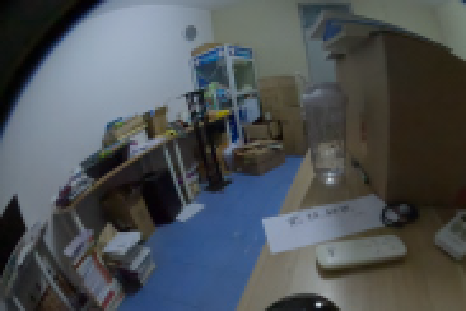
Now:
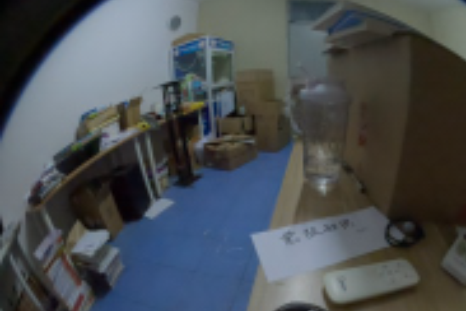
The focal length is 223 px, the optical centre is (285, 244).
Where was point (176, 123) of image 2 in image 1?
[204, 131]
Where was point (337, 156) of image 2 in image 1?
[340, 152]
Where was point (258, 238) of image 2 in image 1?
[268, 222]
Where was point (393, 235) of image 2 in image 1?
[388, 217]
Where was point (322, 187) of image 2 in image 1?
[329, 180]
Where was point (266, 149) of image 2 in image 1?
[293, 153]
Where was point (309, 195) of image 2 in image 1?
[317, 187]
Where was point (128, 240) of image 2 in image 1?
[160, 242]
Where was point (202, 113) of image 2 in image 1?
[229, 120]
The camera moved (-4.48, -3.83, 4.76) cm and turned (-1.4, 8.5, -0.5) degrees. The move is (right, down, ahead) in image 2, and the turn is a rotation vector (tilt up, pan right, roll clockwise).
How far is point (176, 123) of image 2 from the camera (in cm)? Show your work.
In image 1: (204, 131)
Lens distortion: too large to triangulate
Estimated depth ≈ 188.1 cm
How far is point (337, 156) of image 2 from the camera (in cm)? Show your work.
In image 1: (340, 152)
Lens distortion: too large to triangulate
Estimated depth ≈ 38.4 cm
